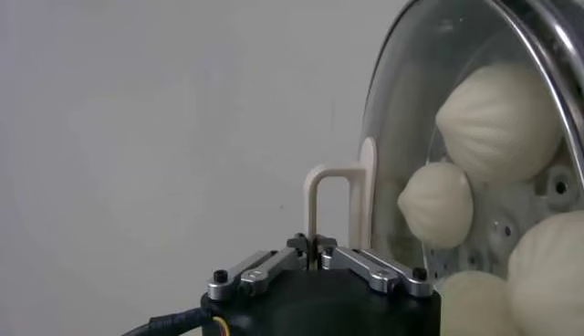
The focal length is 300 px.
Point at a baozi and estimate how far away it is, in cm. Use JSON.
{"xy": [434, 200], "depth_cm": 25.3}
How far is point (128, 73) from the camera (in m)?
0.506
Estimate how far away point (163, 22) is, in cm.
49.5
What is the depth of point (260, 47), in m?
0.498
